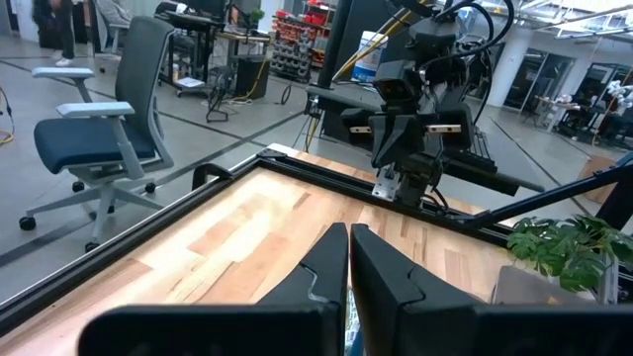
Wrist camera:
how far between pixel <10, 221> and pixel <197, 50>
I need it in m. Just the number.
3.00
Which of pixel <609, 138> or pixel <248, 138> is the shorter distance from the camera?
pixel <248, 138>
Distance between pixel <88, 37> and pixel <248, 138> please
I need it in m. Just the number.
3.21
